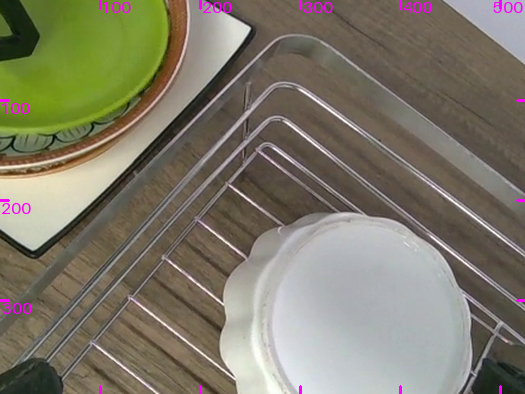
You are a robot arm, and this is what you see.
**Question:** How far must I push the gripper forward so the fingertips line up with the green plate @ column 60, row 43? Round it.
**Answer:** 23 cm

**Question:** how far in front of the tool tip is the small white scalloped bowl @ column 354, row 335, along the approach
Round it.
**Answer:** 11 cm

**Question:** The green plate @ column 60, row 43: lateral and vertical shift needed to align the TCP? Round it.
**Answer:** left: 13 cm, then up: 5 cm

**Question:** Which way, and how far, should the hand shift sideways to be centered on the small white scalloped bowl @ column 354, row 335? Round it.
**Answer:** right: 4 cm

